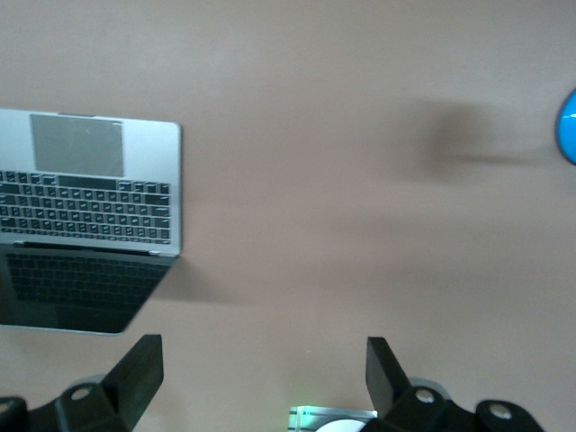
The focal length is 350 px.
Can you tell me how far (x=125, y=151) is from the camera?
1.720 ft

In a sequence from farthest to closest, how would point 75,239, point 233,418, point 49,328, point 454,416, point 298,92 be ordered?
1. point 233,418
2. point 75,239
3. point 298,92
4. point 49,328
5. point 454,416

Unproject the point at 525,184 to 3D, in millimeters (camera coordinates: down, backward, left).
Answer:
(-53, -547, -372)

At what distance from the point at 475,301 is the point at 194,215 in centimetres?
49.9

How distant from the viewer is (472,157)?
53.6 cm

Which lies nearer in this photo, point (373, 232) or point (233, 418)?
point (373, 232)

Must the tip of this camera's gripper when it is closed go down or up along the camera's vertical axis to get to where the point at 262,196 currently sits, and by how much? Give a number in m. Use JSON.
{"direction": "up", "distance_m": 0.093}

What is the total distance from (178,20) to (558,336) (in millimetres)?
814

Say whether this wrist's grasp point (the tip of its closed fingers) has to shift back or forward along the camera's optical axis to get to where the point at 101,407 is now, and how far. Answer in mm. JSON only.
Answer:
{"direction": "back", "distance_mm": 65}

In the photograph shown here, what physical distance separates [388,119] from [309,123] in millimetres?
119

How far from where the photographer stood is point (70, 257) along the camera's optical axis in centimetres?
53.9

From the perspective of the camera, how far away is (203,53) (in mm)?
497

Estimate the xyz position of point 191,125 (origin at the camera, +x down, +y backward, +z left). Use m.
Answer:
(-0.138, -0.522, 0.149)

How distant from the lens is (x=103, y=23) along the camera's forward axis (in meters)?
0.486

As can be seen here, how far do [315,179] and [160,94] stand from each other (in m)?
0.263

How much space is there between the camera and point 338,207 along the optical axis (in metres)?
0.556

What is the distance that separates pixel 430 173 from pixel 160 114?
16.61 inches

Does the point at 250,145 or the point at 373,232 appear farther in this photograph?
the point at 373,232

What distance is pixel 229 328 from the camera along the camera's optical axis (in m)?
0.611

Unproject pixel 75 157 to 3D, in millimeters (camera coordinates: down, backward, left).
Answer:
(-92, -526, 328)

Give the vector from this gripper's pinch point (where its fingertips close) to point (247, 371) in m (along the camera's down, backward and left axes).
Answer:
(0.221, -0.470, 0.066)

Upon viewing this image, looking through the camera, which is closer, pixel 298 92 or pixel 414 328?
pixel 298 92

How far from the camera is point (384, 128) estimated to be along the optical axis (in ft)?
1.721

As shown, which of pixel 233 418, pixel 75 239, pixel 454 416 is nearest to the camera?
pixel 454 416

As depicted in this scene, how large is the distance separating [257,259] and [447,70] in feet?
1.338

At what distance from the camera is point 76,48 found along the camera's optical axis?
1.620 feet

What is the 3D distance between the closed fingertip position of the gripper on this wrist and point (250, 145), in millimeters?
407
